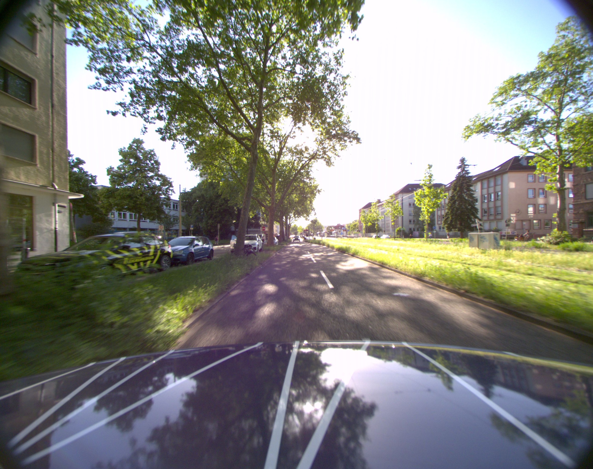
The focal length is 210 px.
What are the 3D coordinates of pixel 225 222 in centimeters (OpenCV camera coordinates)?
(-1416, -284, 4094)

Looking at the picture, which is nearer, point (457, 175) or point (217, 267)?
point (217, 267)

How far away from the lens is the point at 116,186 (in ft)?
83.4

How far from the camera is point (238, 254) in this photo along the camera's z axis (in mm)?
11364

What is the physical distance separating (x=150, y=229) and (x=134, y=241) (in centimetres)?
5925

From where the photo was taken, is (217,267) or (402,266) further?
(217,267)

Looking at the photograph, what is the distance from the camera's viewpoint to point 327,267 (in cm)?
1059

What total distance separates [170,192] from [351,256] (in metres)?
27.0

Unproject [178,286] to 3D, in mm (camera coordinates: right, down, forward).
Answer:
(-3230, 1341, 5661)

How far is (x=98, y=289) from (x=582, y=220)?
49921 mm

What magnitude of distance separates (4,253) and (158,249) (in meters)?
6.17

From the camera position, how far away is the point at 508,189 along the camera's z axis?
43.6 m

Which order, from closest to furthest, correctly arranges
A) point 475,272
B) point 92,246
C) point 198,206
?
point 92,246 → point 475,272 → point 198,206

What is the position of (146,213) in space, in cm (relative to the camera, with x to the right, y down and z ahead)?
(-1850, -290, 2540)

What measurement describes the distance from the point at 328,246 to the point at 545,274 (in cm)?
2050

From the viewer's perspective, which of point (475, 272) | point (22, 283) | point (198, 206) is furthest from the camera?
point (198, 206)

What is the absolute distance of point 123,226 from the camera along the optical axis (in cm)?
4467

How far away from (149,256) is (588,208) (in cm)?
4962

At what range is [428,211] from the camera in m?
22.4

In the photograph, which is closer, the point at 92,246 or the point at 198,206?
the point at 92,246

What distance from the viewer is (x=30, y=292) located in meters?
2.45

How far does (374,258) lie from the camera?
1125cm

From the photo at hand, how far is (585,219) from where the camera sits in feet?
94.5
